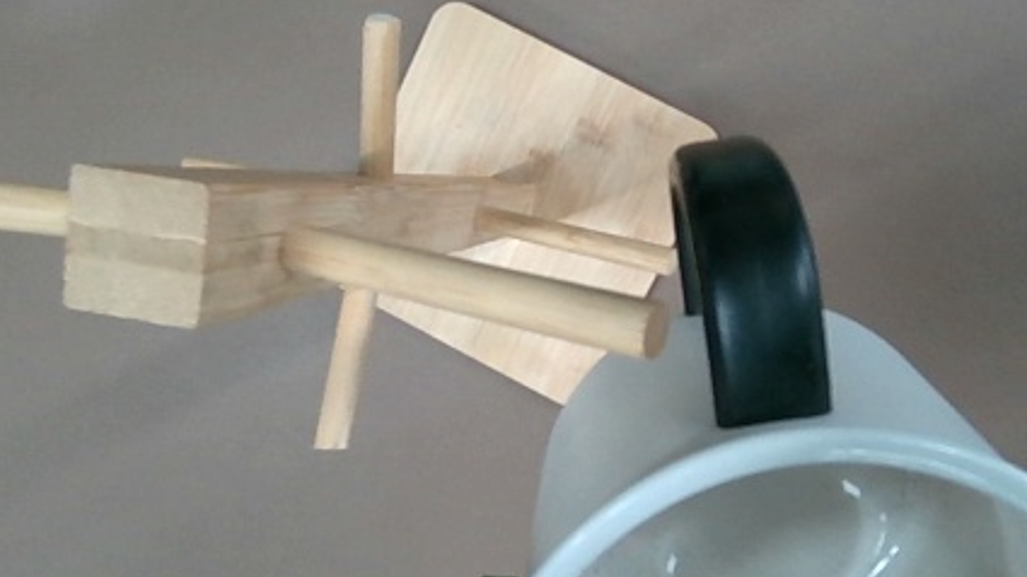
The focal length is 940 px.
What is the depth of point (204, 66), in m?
0.505
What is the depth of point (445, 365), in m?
0.508
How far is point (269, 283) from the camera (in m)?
0.180
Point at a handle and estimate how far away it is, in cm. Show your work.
Location: (747, 281)
Edge pixels: (734, 139), (767, 422)
Apparent size = sqrt((767 - 734)^2 + (422 - 139)^2) = 285 px
Physical size ≈ 4.1 cm
Distance from the camera = focal length * physical size / apparent size = 940 * 4.1 / 285 = 13.5 cm
